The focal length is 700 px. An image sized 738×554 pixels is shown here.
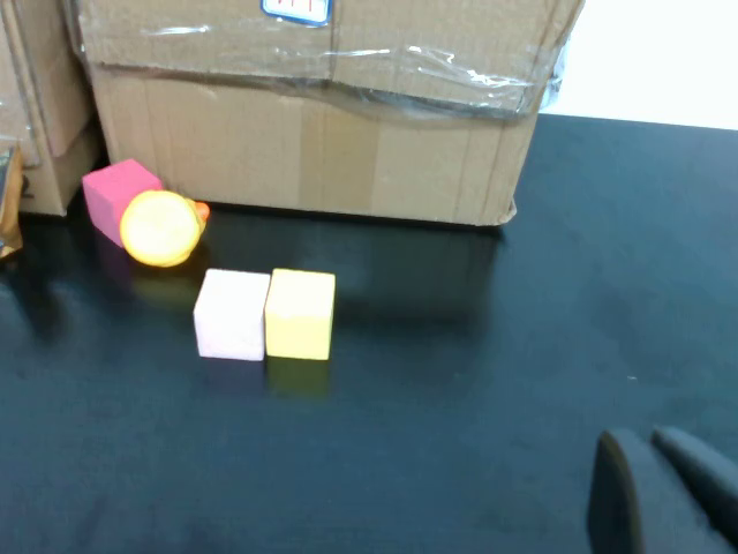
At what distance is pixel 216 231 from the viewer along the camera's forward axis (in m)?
0.488

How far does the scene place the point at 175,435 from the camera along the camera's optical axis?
0.361 meters

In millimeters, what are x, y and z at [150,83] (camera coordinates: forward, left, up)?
(444, 136, 132)

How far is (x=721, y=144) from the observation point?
641 millimetres

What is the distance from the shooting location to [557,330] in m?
0.444

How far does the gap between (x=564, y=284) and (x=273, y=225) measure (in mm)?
206

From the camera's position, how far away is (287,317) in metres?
0.386

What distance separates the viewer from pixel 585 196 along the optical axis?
0.558m

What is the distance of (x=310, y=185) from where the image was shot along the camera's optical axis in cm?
49.4

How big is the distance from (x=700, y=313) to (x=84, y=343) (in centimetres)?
38.8

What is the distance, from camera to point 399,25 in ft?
1.310

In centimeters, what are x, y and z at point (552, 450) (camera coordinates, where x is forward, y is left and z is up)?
(37.5, -9.9, -8.4)

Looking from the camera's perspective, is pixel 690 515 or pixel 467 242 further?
pixel 467 242

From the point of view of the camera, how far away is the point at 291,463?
355mm

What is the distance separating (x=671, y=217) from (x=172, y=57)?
0.384m

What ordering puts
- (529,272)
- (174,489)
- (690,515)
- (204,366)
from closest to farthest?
(690,515), (174,489), (204,366), (529,272)

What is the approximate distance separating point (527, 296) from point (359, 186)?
0.139 meters

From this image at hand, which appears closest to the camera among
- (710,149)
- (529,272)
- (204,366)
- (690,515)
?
(690,515)

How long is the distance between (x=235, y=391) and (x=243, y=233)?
141 millimetres

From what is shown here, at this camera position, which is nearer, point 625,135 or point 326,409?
point 326,409

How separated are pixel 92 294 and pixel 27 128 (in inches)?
4.36

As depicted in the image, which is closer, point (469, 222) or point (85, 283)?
point (85, 283)

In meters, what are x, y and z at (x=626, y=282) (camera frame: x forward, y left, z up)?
(0.485, -0.179, 0.007)
